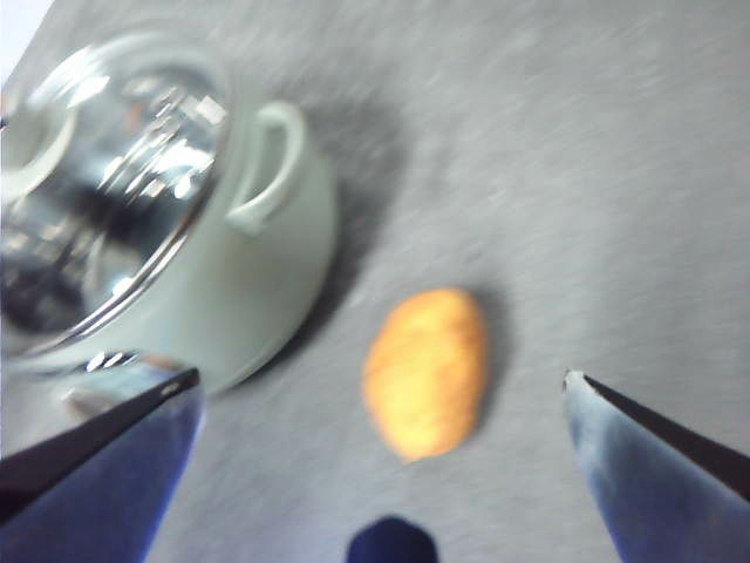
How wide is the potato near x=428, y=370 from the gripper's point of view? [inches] 2.7 in
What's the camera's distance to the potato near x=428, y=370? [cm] 27.3 cm
